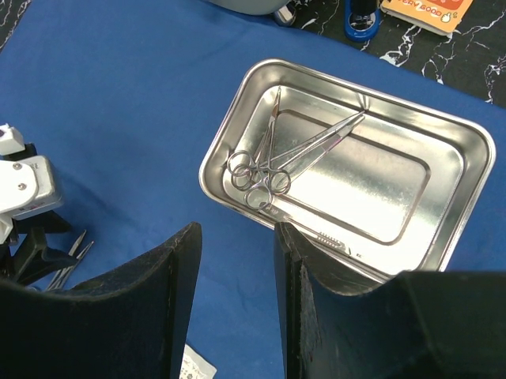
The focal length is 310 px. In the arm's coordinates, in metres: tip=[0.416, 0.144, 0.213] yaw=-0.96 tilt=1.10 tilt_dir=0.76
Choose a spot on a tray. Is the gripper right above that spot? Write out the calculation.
Tray: pixel (387, 203)
Going straight down, the gripper lands at: (290, 241)
Error right in the picture ≈ 0.098 m
Error up in the picture ≈ 0.036 m
Picture right, in the arm's axes = (cos(yaw), sin(yaw)) = (cos(-0.96), sin(-0.96)) = (0.574, -0.819)
Picture up, in the arm's axes = (-sin(yaw), cos(yaw)) = (0.819, 0.574)
Move = error right * picture right + error up * picture up = 0.098 * (0.574, -0.819) + 0.036 * (0.819, 0.574) = (0.086, -0.060) m
Target = tip + move = (0.416, 0.144) + (0.086, -0.060) = (0.502, 0.084) m
Distance to move = sqrt(0.086^2 + (-0.060)^2) = 0.105 m
Lined up (within 0.02 m)? 0.105 >= 0.02, so no
